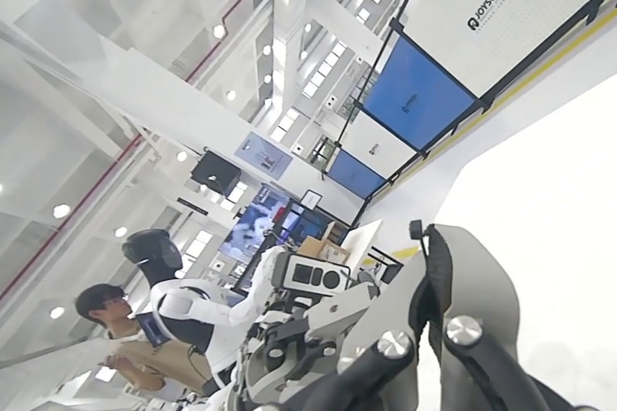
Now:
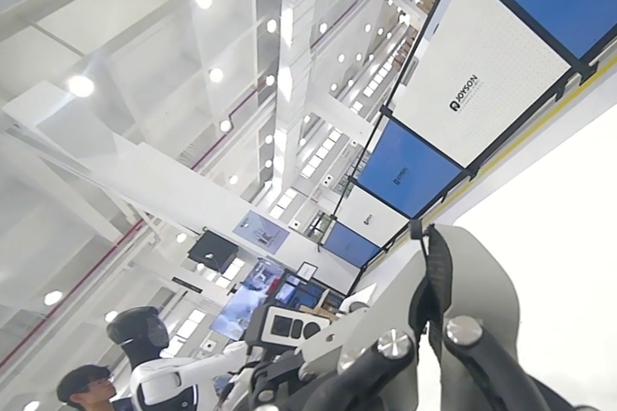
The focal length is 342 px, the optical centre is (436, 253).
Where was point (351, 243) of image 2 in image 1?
[356, 173]
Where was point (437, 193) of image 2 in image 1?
[447, 124]
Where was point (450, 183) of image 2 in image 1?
[462, 114]
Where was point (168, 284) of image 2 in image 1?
[174, 203]
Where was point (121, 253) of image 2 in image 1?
[123, 169]
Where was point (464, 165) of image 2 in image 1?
[478, 95]
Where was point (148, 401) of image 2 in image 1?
[169, 315]
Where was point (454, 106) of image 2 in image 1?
[472, 24]
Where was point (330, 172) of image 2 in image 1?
[334, 92]
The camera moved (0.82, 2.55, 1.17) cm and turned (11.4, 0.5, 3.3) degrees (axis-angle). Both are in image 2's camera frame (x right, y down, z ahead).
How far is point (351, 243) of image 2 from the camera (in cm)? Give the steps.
Same point in image 1: (356, 173)
Lens distortion: small
With the camera's turn undone = (356, 173) rotated by (-11.4, -0.5, -3.3) degrees = (352, 247)
Parallax in y = 247 - 243 = 4 px, too small to triangulate
Depth ~ 475.6 cm
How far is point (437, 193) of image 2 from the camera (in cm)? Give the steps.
Same point in image 1: (447, 124)
Lens distortion: small
With the camera's turn undone = (447, 124) rotated by (-11.4, -0.5, -3.3) degrees = (438, 197)
Parallax in y = 197 - 193 = 4 px, too small to triangulate
Depth ~ 345.4 cm
